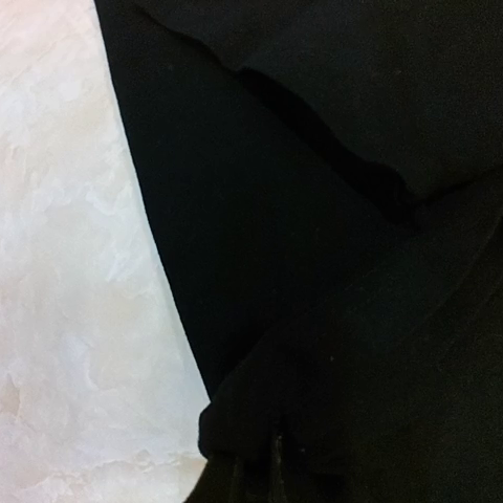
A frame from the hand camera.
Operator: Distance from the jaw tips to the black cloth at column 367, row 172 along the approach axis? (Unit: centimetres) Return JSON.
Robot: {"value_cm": 5.7}
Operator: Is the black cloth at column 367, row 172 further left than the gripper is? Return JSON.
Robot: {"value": false}
